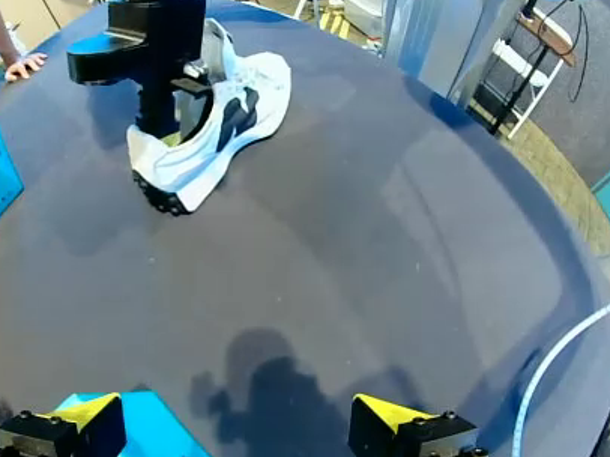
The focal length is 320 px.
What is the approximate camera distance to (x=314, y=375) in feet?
0.986

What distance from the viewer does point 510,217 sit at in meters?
0.415

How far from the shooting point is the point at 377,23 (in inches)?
71.82

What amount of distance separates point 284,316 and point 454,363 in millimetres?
208

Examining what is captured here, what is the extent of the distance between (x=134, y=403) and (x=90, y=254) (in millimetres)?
212

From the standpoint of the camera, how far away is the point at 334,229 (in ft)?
1.231

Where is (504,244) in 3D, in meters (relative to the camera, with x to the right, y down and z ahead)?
(0.289, 0.009, 0.393)

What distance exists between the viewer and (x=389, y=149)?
0.439 metres

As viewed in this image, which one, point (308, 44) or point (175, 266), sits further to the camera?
point (308, 44)

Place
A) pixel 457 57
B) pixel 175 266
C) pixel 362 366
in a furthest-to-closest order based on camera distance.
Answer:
1. pixel 457 57
2. pixel 175 266
3. pixel 362 366

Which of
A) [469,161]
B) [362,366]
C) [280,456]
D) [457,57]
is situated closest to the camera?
[280,456]

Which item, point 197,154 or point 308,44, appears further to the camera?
point 308,44

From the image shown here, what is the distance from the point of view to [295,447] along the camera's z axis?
265 mm

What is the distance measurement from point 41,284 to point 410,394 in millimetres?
483

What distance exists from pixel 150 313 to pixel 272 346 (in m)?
0.141

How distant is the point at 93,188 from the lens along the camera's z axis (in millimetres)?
380

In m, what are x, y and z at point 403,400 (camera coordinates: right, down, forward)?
(0.114, 0.176, 0.295)

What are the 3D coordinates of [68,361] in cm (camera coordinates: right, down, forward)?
(-27.6, 15.1, 27.3)

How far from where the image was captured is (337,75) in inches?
19.98

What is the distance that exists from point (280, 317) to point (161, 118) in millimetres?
239

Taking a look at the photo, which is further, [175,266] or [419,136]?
[419,136]

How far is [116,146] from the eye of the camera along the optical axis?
41.6 centimetres

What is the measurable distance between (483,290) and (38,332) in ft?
1.892
